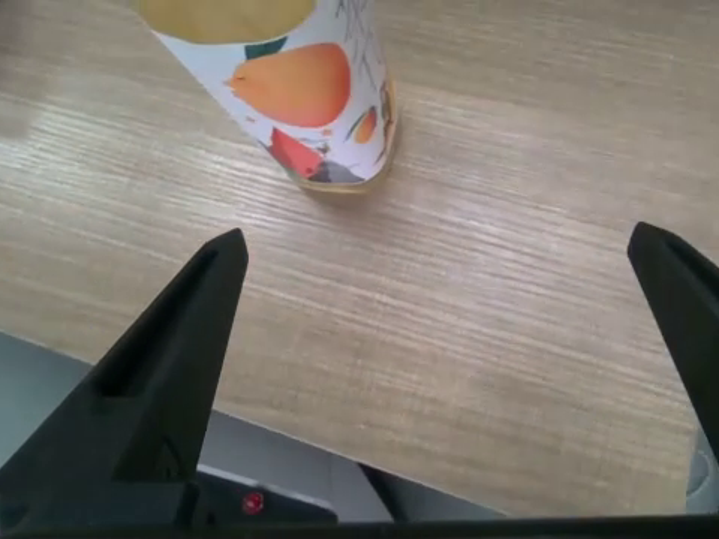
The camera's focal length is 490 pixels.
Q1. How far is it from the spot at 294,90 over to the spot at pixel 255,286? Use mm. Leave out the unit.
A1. 119

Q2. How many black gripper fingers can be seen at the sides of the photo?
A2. Two gripper fingers

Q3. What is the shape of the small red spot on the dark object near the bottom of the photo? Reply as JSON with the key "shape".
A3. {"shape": "round"}

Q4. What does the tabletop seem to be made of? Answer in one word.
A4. Wood

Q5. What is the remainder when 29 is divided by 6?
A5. The remainder is 5.

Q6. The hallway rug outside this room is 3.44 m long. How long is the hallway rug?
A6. 3.44 m long

